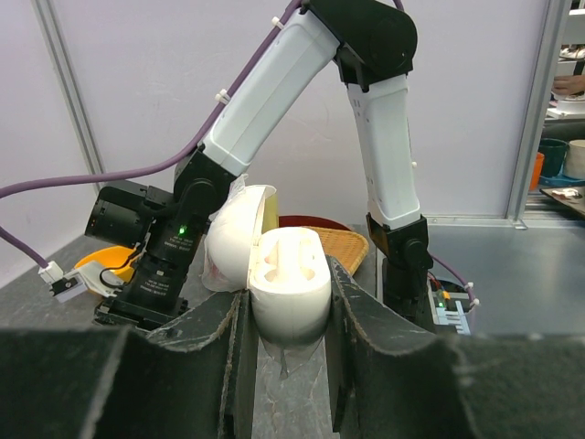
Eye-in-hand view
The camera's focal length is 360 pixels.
* **distance camera to the point at column 11, row 100 (centimeters):** 73
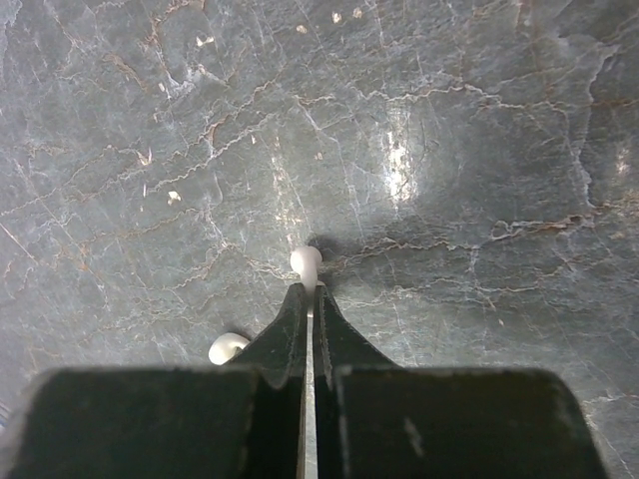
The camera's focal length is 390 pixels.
* **distance camera to the point at column 398, row 312 (centimeters):** 15
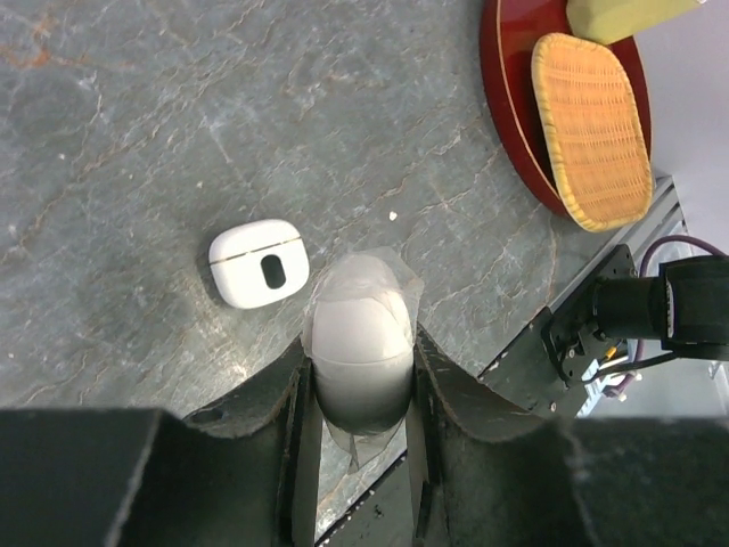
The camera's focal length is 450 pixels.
* **distance camera to the point at column 183, row 58 (centimeters):** 24
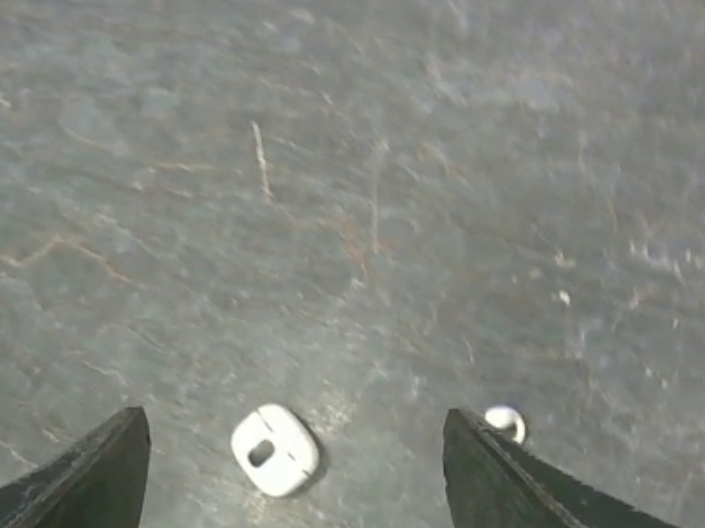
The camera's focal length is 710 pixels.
* **distance camera to the point at column 529, row 444 (centimeters):** 41
